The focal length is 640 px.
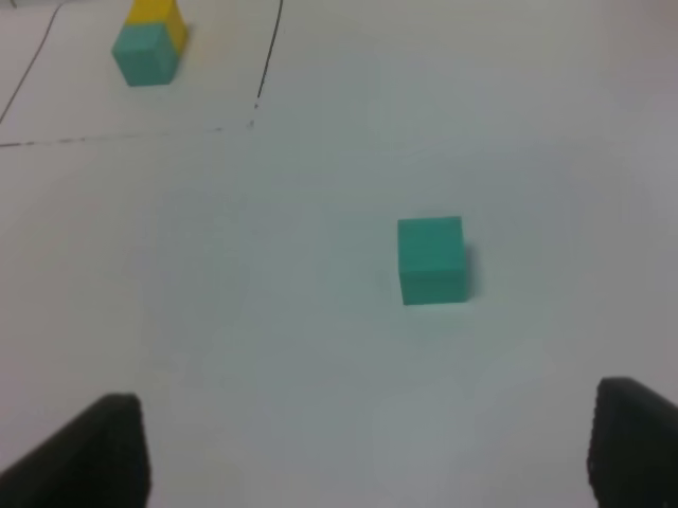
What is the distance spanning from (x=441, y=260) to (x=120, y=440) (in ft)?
0.997

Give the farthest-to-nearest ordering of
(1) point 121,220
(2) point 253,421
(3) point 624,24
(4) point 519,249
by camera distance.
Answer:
1. (3) point 624,24
2. (1) point 121,220
3. (4) point 519,249
4. (2) point 253,421

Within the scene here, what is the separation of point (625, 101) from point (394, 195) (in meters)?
0.200

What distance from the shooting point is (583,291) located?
407mm

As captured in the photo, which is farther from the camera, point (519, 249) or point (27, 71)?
point (27, 71)

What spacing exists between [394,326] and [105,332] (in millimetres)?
194

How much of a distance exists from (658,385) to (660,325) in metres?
0.040

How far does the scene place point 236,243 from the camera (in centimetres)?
47.1

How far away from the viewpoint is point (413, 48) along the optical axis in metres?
0.592

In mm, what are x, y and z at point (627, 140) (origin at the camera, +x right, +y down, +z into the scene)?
(213, -85, 484)

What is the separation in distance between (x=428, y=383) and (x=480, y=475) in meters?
0.060

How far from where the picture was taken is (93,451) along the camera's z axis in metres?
0.097

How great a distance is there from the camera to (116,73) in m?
0.628

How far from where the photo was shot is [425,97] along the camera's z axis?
54.6 cm

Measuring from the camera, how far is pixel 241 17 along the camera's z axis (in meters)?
0.662

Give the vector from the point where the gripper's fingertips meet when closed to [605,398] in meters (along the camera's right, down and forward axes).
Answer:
(0.043, -0.005, -0.008)

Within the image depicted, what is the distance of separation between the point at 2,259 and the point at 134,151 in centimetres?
13.5

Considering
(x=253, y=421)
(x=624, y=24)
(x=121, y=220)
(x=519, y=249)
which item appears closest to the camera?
(x=253, y=421)

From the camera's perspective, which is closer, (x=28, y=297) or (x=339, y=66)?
(x=28, y=297)

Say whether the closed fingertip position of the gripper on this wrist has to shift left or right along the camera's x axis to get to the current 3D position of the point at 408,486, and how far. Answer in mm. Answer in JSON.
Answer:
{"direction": "right", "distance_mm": 33}

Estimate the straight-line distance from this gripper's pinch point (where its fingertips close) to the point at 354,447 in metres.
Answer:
0.256

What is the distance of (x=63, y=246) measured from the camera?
0.493 metres

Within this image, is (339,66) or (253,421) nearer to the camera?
(253,421)

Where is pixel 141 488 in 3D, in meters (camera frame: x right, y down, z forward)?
(-0.034, 0.040, 0.111)

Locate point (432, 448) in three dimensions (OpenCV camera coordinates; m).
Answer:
(0.050, 0.107, 0.358)

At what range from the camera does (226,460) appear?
1.209ft

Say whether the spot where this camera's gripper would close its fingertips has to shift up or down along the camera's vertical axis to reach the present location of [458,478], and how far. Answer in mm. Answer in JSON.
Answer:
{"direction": "down", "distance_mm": 89}
